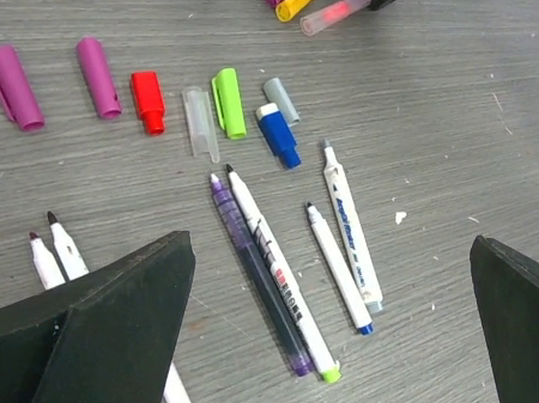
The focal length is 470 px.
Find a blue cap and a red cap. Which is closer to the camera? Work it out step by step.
Blue cap: pixel (280, 139), depth ≈ 27.9 cm
Red cap: pixel (150, 103), depth ≈ 24.9 cm
Depths: 24.9 < 27.9
Answer: red cap
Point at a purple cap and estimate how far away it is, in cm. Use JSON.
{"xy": [6, 73], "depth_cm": 22.4}
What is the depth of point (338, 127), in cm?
31.4
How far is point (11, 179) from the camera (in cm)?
22.0
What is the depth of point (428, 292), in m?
0.31
